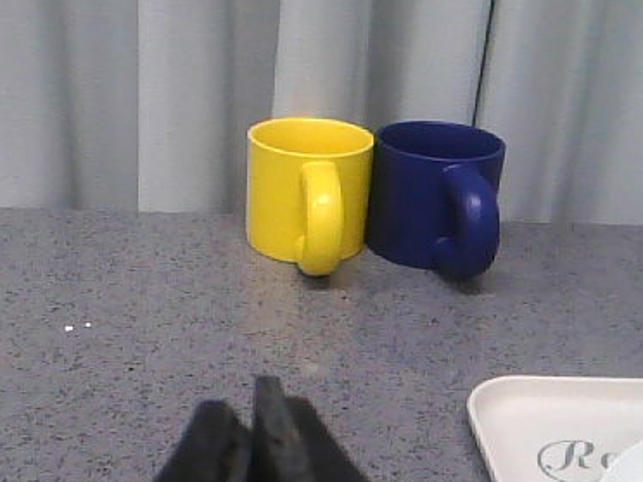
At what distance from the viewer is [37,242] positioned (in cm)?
60.1

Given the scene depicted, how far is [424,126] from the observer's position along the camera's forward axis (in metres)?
0.637

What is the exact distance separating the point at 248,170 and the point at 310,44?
101mm

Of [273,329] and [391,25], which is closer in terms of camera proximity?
[273,329]

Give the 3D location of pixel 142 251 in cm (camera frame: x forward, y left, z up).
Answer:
(59.9, 12.8, -0.7)

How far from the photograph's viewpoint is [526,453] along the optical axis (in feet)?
1.358

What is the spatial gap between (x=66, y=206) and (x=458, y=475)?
16.01 inches

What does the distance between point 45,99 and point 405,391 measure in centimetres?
35.9

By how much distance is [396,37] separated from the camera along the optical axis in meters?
0.632

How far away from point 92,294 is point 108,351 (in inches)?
2.83

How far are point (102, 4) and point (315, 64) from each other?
16.3cm

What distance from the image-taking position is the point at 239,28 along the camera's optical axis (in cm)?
62.9

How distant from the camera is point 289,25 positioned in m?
0.612

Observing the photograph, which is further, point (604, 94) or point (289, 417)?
point (604, 94)

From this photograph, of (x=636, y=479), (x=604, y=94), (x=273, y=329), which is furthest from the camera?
(x=604, y=94)

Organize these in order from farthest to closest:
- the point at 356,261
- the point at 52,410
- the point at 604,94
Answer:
the point at 604,94
the point at 356,261
the point at 52,410

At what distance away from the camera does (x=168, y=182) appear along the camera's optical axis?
0.658 metres

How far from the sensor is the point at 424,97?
0.638 m

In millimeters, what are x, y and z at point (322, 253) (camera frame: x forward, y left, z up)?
(547, 0, -8)

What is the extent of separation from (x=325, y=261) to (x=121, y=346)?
14.6 cm

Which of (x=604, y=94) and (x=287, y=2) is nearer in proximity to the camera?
(x=287, y=2)

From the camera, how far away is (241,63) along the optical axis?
64.0cm

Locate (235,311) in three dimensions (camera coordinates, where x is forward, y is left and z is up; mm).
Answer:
(525, 53, -44)
